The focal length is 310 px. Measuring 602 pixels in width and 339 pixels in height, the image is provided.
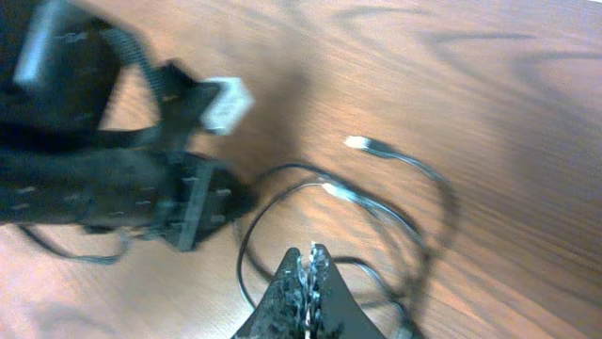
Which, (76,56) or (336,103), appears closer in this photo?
(76,56)

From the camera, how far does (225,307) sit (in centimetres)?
28.3

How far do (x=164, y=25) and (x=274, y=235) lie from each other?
360 millimetres

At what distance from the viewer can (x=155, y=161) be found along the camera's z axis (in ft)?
0.670

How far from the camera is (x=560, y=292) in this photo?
0.768 ft

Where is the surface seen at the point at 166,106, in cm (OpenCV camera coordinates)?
(-9.1, -4.2, 21.0)

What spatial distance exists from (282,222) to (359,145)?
11.1 centimetres

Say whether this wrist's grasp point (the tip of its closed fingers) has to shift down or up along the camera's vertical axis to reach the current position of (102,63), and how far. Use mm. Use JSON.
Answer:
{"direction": "up", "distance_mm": 87}

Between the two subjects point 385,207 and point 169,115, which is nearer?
point 169,115

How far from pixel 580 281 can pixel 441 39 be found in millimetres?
262

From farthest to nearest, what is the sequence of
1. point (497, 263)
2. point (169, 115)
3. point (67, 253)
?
point (67, 253), point (497, 263), point (169, 115)

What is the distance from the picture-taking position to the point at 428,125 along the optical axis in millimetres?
306

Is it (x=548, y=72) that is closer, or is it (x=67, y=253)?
(x=548, y=72)

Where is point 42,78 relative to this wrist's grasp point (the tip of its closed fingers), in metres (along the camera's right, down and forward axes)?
(-0.114, -0.075, 0.041)

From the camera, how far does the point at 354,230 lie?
0.284 meters

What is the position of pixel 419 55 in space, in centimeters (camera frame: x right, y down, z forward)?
(13.6, -12.6, 33.9)

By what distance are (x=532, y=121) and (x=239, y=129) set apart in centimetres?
29.8

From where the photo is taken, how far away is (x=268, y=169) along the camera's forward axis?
12.84 inches

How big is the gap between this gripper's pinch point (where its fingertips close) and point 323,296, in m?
0.030

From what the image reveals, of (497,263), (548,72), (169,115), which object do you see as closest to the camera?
(169,115)

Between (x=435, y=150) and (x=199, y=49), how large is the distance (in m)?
0.327

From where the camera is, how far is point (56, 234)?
1.161 ft

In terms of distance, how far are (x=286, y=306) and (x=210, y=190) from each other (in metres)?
0.165

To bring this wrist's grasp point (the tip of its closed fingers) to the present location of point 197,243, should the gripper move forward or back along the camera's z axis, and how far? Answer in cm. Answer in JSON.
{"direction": "forward", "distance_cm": 11.6}

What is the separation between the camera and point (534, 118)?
28.7 centimetres

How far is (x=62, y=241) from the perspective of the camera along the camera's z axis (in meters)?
0.348

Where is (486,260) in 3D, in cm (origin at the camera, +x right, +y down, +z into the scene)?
(15.7, 7.7, 25.2)
